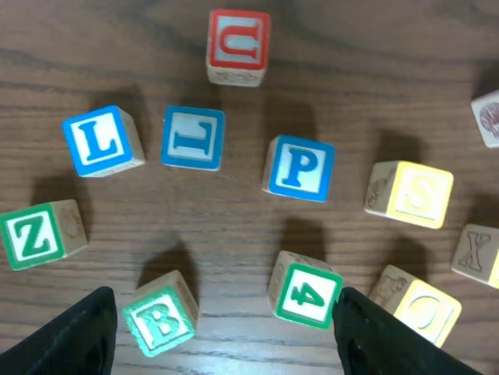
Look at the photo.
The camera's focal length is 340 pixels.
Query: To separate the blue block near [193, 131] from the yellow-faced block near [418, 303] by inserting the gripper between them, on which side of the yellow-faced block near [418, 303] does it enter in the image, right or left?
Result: Left
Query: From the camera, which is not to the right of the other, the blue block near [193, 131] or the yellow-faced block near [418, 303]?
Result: The blue block
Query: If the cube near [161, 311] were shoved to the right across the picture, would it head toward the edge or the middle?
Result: The middle
